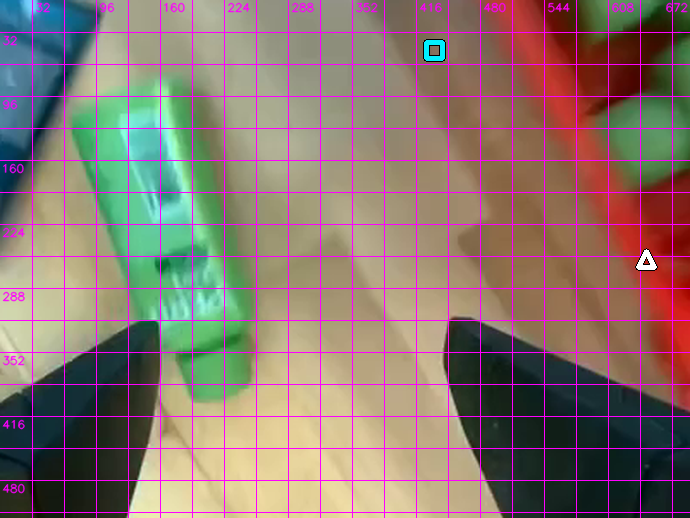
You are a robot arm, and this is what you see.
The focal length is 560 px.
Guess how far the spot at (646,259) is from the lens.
About 12.3 centimetres.

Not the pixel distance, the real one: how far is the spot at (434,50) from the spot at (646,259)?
About 8.5 centimetres.

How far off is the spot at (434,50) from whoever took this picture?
About 17.0 centimetres.

